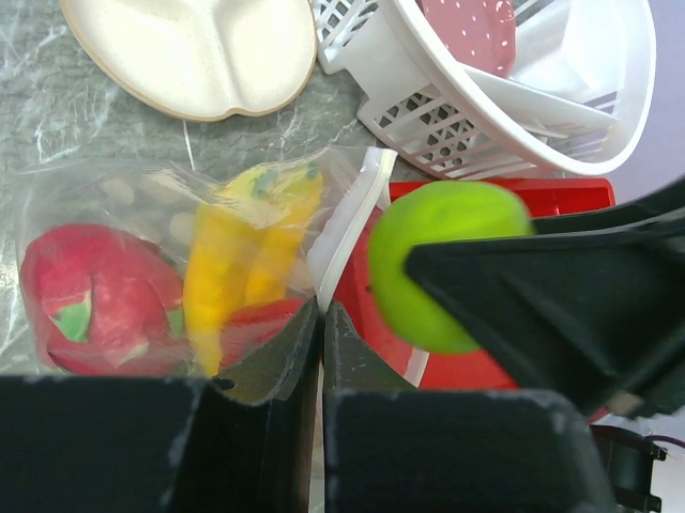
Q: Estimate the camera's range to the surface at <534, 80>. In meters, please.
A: Around 0.538 meters.
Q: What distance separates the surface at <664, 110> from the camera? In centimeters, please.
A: 58.8 centimeters from the camera.
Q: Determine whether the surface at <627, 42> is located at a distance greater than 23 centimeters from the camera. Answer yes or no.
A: yes
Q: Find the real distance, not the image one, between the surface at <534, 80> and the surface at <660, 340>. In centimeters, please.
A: ~51.4 centimeters
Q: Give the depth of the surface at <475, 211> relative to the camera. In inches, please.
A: Roughly 6.8 inches from the viewpoint.
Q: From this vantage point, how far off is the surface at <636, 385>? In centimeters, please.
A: Roughly 12.5 centimeters from the viewpoint.
